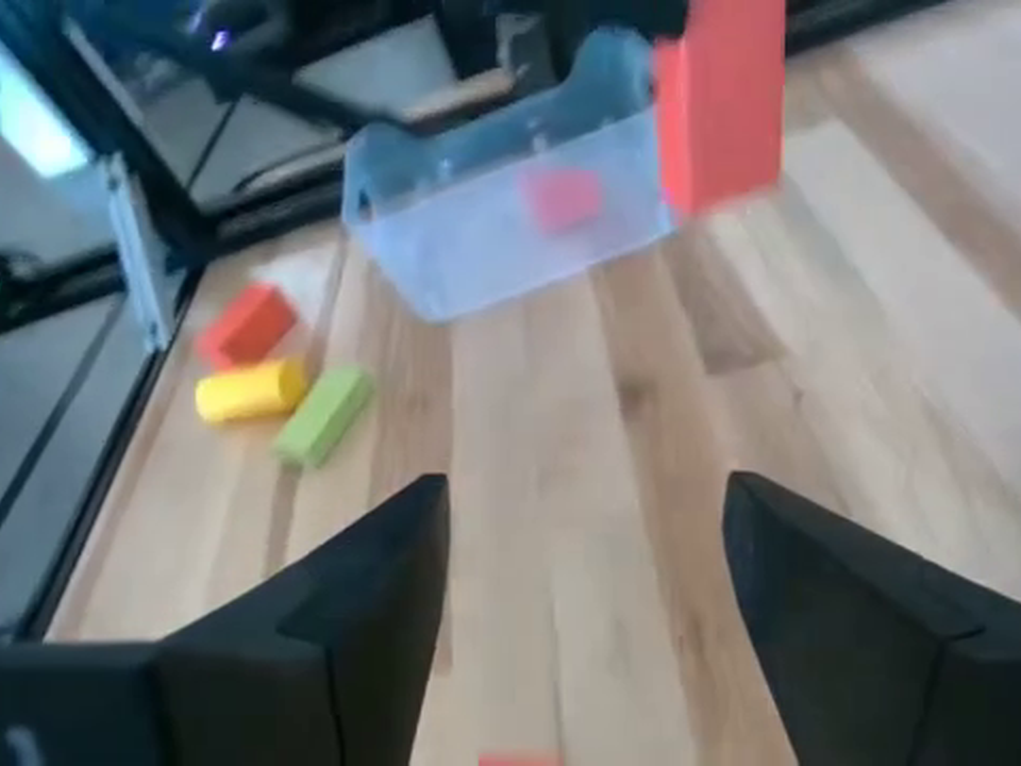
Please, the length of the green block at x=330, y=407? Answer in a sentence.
The span of the green block at x=330, y=407 along its longest direction is 62 mm.
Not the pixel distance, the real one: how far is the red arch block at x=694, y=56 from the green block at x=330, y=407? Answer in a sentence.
The vector from the red arch block at x=694, y=56 to the green block at x=330, y=407 has a length of 275 mm.
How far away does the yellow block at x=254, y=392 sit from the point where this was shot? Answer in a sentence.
The yellow block at x=254, y=392 lies at roughly 402 mm from the camera.
